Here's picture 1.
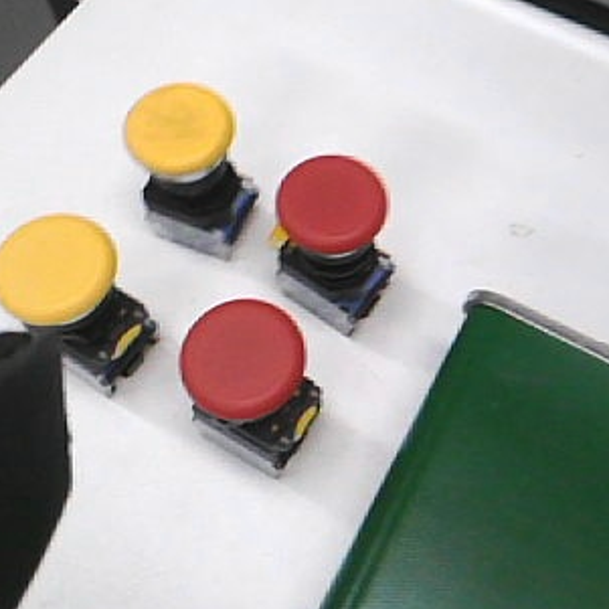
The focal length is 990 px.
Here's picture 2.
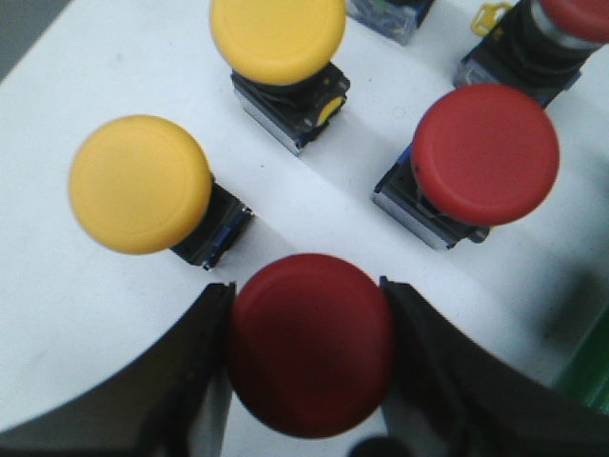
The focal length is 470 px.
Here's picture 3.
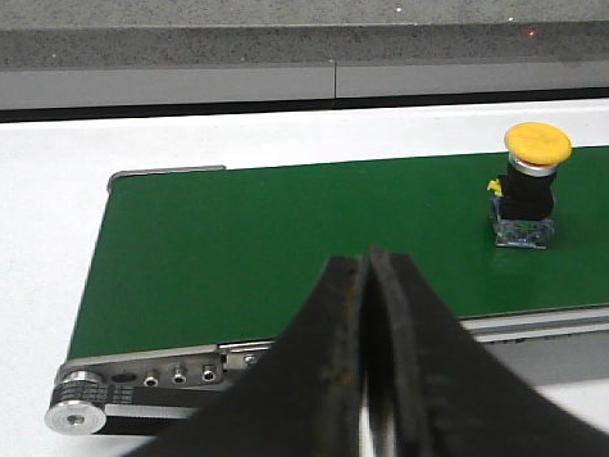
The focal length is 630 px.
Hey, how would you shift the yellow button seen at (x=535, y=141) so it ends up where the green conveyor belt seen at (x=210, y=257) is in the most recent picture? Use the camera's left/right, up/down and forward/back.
Left by 19.3 cm; down by 7.0 cm; forward by 0.9 cm
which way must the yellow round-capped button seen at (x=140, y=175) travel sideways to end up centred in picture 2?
Right
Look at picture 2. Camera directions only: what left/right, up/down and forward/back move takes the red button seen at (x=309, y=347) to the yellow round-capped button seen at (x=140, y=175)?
Left by 4.4 cm; up by 3.8 cm; forward by 2.3 cm
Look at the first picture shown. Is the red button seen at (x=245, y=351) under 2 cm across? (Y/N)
N
